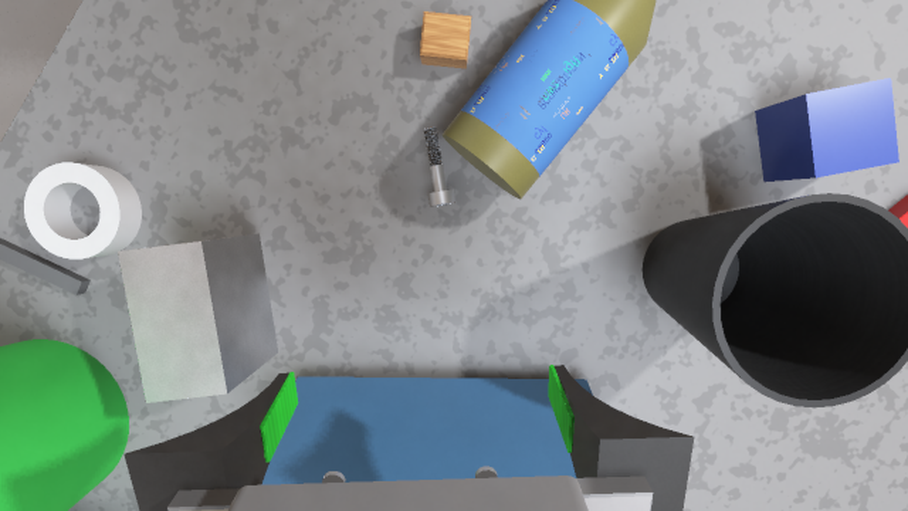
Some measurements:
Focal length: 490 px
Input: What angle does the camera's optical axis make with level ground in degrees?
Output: 84 degrees.
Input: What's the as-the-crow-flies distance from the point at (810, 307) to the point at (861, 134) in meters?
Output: 0.091 m.
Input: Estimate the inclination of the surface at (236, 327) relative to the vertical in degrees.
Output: 0 degrees.
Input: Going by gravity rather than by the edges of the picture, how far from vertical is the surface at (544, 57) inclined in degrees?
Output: 70 degrees.
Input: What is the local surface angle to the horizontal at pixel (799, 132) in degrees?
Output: 90 degrees.
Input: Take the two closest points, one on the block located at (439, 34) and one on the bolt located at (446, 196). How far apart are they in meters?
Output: 0.035 m.
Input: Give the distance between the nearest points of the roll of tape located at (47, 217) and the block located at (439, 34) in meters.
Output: 0.186 m.
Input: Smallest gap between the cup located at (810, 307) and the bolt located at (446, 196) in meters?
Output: 0.116 m.
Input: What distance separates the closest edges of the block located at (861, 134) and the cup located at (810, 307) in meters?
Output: 0.031 m.
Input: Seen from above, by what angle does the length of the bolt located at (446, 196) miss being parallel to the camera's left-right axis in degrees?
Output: 81 degrees.
